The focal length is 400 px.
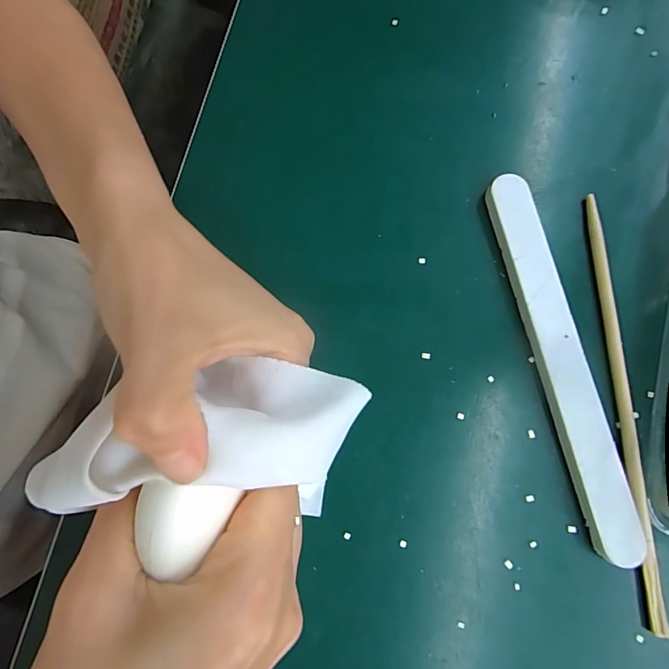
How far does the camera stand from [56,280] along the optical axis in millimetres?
335

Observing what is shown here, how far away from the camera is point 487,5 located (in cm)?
22.0

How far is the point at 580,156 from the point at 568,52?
2.33 inches

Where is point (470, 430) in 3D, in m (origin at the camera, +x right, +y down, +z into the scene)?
(0.060, 0.042, 0.179)

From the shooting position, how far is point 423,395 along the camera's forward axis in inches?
7.20

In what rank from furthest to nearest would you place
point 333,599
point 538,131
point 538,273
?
1. point 538,131
2. point 538,273
3. point 333,599

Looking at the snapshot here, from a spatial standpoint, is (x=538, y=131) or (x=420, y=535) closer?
(x=420, y=535)

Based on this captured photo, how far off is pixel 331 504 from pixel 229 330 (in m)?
0.095

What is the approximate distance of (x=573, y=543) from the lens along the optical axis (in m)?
0.170

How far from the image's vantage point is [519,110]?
21.0 cm

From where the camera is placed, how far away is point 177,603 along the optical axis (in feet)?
0.352

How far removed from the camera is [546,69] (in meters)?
0.212

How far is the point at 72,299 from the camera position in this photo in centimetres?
32.8

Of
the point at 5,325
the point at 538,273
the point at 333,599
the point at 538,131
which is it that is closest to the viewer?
the point at 333,599

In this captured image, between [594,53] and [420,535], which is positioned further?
[594,53]

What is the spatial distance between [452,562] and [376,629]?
0.041 metres

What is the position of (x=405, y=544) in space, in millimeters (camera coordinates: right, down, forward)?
(30, 88, 170)

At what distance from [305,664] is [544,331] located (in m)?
0.171

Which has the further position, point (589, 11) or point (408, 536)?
point (589, 11)

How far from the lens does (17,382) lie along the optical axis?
0.913 feet

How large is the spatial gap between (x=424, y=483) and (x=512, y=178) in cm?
14.8

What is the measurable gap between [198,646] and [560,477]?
152 mm

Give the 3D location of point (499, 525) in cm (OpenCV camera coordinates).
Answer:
(7.0, 8.1, 17.2)
